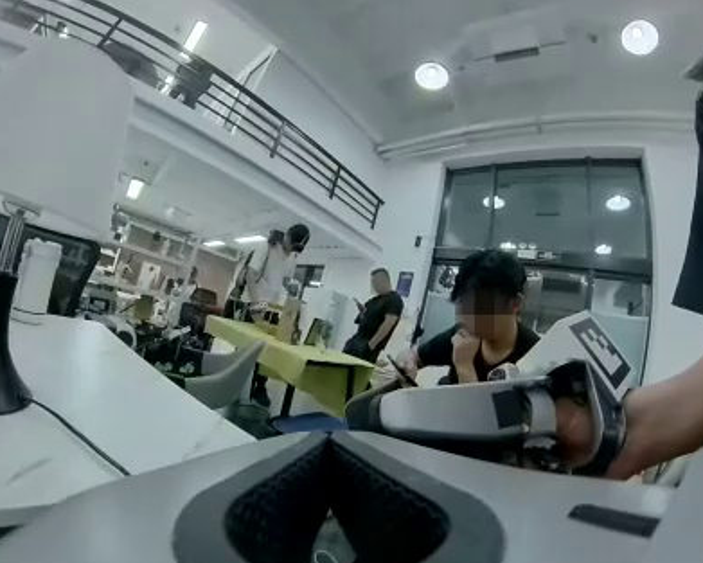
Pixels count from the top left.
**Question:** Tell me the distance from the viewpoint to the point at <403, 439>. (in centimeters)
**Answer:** 11.8 centimeters

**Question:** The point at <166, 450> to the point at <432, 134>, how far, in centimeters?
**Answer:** 556.8 centimeters

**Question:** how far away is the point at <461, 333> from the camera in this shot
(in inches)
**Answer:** 30.1 inches

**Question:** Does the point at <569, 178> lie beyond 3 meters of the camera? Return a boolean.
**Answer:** true

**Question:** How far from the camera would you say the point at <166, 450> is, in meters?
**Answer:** 0.200 meters

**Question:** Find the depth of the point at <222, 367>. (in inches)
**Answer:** 44.2 inches

